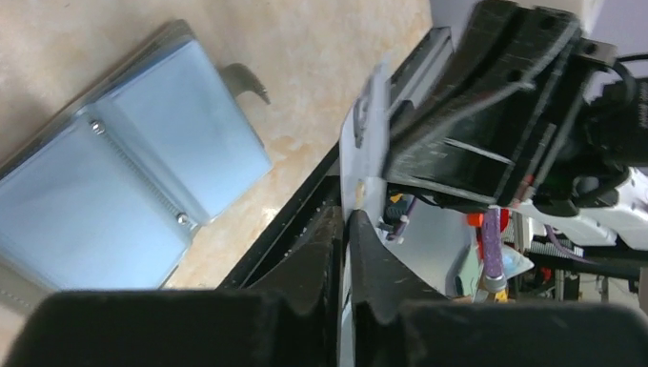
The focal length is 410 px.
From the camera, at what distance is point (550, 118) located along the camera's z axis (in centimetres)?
20.9

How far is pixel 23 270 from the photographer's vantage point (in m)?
0.18

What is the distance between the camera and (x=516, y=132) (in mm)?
206

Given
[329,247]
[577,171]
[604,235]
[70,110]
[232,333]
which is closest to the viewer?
[232,333]

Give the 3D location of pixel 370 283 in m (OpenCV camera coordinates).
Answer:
(0.009, 0.019, 0.081)

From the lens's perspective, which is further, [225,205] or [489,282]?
[489,282]

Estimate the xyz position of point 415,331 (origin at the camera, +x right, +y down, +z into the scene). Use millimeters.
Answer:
(7, 11, 31)

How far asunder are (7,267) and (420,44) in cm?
51.9

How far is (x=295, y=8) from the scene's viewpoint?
32.9cm

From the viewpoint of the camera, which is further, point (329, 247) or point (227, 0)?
point (227, 0)

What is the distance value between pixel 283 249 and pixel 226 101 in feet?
0.50

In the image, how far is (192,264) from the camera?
0.27 meters

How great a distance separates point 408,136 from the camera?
17.5cm

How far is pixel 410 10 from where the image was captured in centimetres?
51.9

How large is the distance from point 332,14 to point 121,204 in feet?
0.84

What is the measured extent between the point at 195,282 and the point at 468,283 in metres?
0.65

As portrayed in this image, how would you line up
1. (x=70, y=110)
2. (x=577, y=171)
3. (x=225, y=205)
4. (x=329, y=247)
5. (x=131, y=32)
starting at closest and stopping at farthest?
(x=329, y=247) < (x=70, y=110) < (x=131, y=32) < (x=225, y=205) < (x=577, y=171)

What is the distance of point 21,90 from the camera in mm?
181

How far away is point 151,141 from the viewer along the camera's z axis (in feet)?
0.71

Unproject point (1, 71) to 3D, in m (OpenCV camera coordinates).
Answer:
(-0.134, -0.047, 0.174)

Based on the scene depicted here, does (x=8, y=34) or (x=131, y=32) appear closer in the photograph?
(x=8, y=34)

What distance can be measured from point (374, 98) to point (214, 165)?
13.1 cm

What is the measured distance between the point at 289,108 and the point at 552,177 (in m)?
0.21
